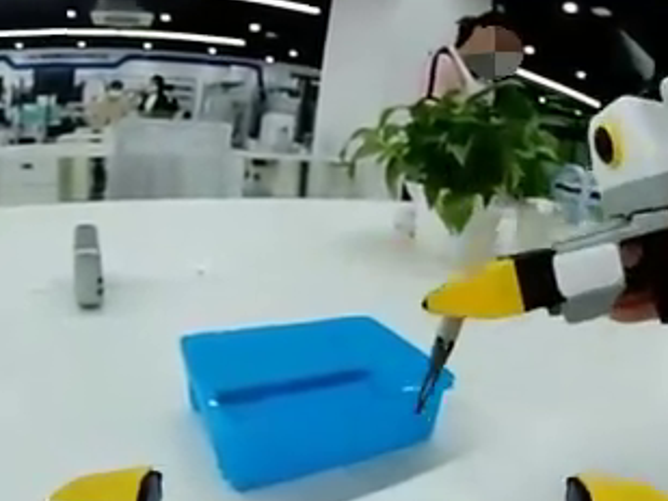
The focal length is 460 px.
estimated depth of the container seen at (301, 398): 34.9cm.
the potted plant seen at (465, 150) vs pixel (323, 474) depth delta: 42.0cm.
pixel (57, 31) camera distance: 409.0cm.
